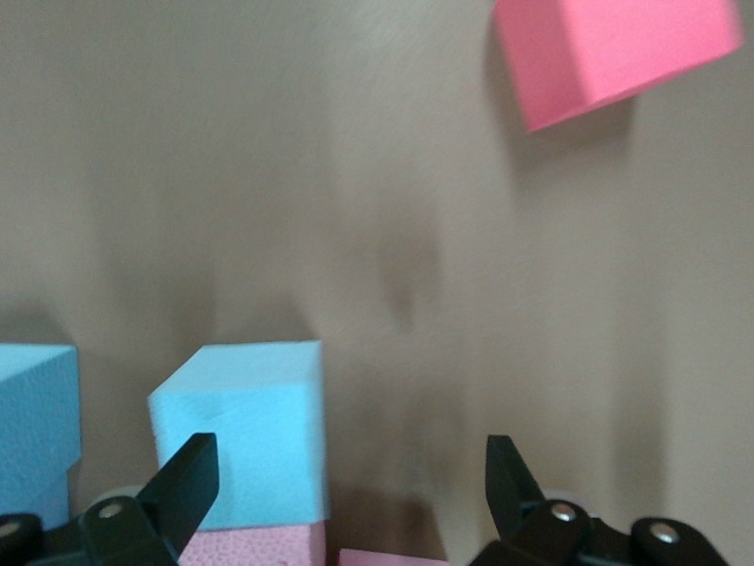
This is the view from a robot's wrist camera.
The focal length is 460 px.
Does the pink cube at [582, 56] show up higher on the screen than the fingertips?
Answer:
Yes.
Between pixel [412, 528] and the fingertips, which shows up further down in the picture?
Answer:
Pixel [412, 528].
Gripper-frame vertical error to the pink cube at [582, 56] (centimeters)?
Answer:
Up 14.6 centimeters.
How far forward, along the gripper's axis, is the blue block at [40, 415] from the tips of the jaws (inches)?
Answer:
Roughly 1.4 inches.
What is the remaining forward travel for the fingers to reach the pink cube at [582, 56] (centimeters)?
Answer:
Roughly 1.5 centimeters.
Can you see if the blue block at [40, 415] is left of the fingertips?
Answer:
Yes.
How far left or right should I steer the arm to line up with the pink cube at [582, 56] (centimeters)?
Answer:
Right 8.4 centimeters.
